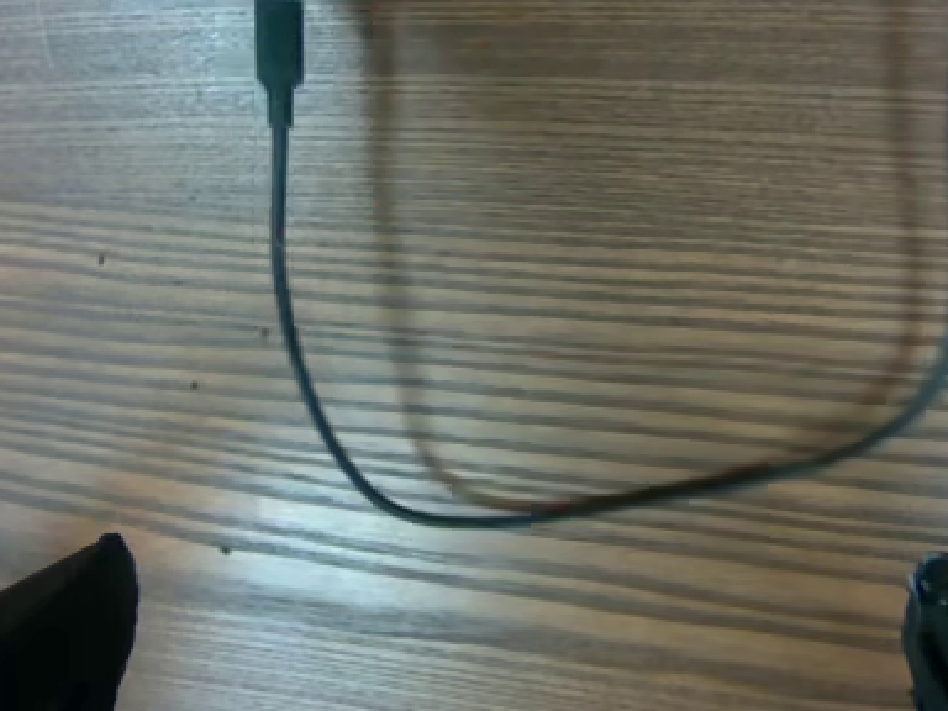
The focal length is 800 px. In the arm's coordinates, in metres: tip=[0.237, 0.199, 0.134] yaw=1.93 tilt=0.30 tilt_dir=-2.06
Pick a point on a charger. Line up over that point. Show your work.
Charger: at (309, 386)
Going straight down, the gripper lands at: (624, 315)
Gap right in the image ≈ -0.101 m
Gap up in the image ≈ -0.030 m
Image right, in the arm's axes = (cos(yaw), sin(yaw)) = (cos(1.93), sin(1.93)) = (-0.352, 0.936)
Image up, in the arm's axes = (-sin(yaw), cos(yaw)) = (-0.936, -0.352)
Move = gap right × image right + gap up × image up = -0.101 × (-0.352, 0.936) + (-0.030) × (-0.936, -0.352) = (0.064, -0.084) m
New position = tip + move = (0.237, 0.199) + (0.064, -0.084) = (0.301, 0.115) m
Length of the move = √(0.064² + (-0.084)²) = 0.106 m
Lined up before moving (within 0.02 m)? 0.106 ≥ 0.02, so no
